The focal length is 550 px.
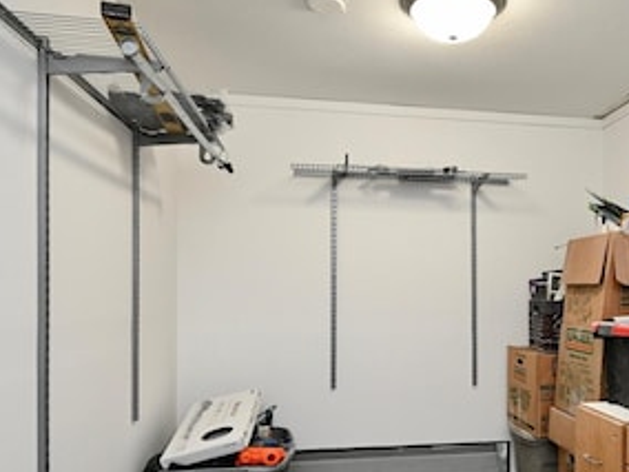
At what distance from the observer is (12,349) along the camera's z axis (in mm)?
1624

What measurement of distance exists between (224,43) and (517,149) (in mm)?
1849

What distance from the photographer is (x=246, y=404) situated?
9.38 feet

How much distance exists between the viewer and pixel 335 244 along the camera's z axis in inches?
136

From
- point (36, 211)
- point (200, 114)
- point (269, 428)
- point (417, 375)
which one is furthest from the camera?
point (417, 375)

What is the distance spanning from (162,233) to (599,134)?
2.80 metres

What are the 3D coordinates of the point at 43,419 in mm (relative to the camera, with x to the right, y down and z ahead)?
(-742, 544, 1730)

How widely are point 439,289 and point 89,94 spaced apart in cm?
212

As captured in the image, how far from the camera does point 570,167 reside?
137 inches

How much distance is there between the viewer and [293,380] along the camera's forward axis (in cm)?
337

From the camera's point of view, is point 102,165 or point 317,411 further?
point 317,411

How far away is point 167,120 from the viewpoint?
238cm

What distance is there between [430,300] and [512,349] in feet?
2.00

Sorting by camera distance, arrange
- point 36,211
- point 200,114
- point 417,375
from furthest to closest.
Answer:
1. point 417,375
2. point 200,114
3. point 36,211

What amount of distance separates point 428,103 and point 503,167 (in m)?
0.63

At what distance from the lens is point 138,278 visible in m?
2.67

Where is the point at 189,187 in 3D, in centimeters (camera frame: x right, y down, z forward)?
(-67, -25, 354)

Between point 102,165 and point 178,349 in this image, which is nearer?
point 102,165

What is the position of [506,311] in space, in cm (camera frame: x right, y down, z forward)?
(127, 49, 336)

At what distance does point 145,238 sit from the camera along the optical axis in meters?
2.84

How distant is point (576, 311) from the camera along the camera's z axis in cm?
246

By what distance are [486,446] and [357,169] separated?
1.95 m
